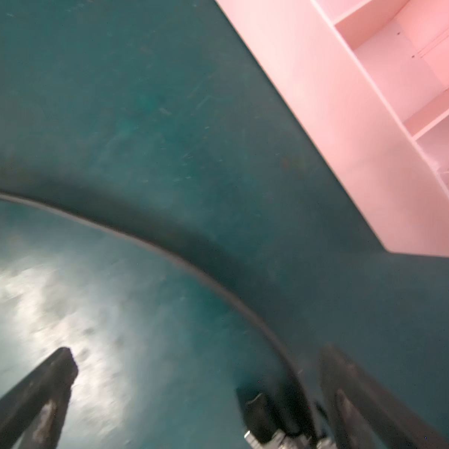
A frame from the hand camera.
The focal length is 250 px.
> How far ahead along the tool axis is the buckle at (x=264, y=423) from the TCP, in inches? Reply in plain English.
The remaining forward travel before the fingers are even with the buckle at (x=264, y=423) is 1.5 in.
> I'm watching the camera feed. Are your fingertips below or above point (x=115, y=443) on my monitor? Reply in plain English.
The fingertips appear above point (x=115, y=443) in the image.
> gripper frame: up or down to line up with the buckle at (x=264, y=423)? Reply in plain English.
In the tool frame, the vertical direction toward the buckle at (x=264, y=423) is down.
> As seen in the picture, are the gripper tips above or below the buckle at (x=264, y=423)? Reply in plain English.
In the picture, the gripper tips are above the buckle at (x=264, y=423).
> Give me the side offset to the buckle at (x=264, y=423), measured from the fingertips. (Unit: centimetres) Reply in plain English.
The TCP must translate sideways to align with the buckle at (x=264, y=423), by 5.3 cm to the right.
